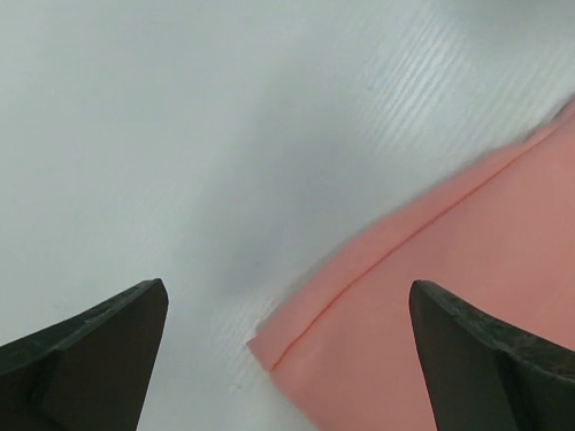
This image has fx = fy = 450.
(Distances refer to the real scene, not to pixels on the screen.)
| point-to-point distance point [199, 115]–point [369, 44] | 0.101 m |
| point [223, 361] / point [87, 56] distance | 0.190 m |
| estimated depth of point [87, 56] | 0.263 m |
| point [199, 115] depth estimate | 0.256 m |
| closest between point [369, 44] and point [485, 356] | point [485, 356] |
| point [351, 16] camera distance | 0.247 m |
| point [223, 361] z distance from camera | 0.255 m |
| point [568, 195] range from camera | 0.236 m |
